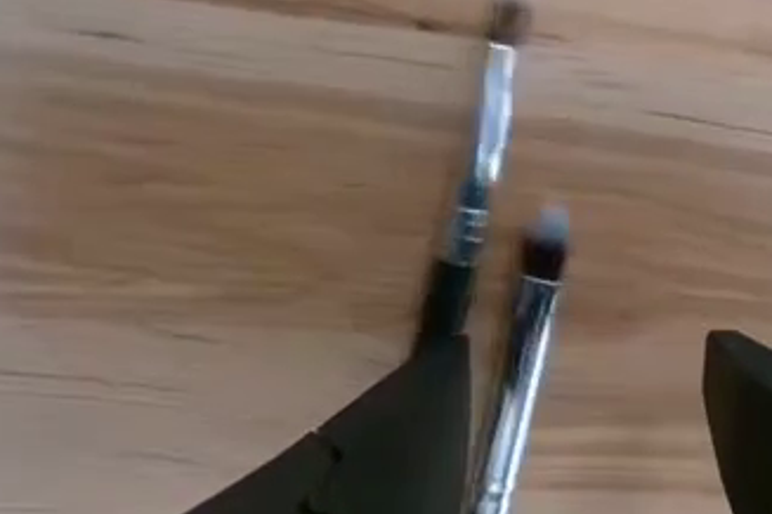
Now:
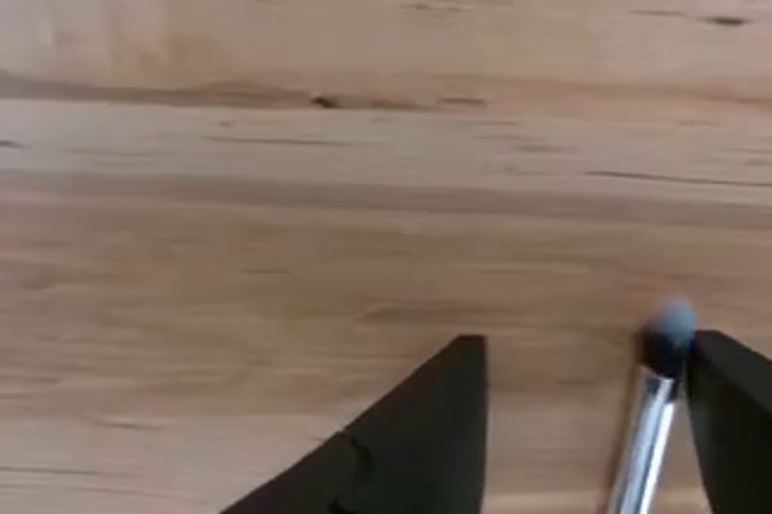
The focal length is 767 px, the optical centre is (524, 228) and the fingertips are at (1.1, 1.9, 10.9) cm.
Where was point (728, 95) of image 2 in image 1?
out of view
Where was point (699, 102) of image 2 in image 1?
[749, 56]
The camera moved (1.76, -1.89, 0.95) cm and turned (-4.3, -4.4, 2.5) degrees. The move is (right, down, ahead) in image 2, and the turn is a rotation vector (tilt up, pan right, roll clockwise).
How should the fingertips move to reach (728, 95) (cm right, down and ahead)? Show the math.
In image 1: out of view, so can't triangulate
Estimated depth ≈ 9.4 cm
Right of the camera = (x − centre x) × depth / focal length = (728 − 524) × 9.4 / 767 = 2.5 cm
Down from the camera = (y − centre y) × depth / focal length = (95 − 228) × 9.4 / 767 = -1.6 cm
From the fingertips = (right, down, depth) − fingertips = (2.5, -1.6, 9.4) − (1.1, 1.9, 10.9) = (1.4, -3.5, -1.5) cm
Between the fingers? no
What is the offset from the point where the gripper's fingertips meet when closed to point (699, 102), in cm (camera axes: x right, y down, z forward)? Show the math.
In image 1: (749, 56)
Lens distortion: small
Corrected for the turn = (749, 56) rotated by (4.3, 4.4, -2.5) degrees = (811, -23)
Disparity in y = -23 − 102 = -125 px
Pixels from centre = -23 − 228 = -251 px
Depth = (focal length × move down − pixels from centre × move ahead) / disparity = (767 × (-1.89) − (-251) × 0.95) / (-125) = (-1449.63 − (-238.45)) / (-125) = -1211.18 / (-125) = 9.7 cm
Right of the camera = (x − centre x) × depth / focal length = (699 − 524) × 9.7 / 767 = 2.2 cm
Down from the camera = (y − centre y) × depth / focal length = (102 − 228) × 9.7 / 767 = -1.6 cm
From the fingertips = (right, down, depth) − fingertips = (2.2, -1.6, 9.7) − (1.1, 1.9, 10.9) = (1.1, -3.5, -1.2) cm
Between the fingers? no
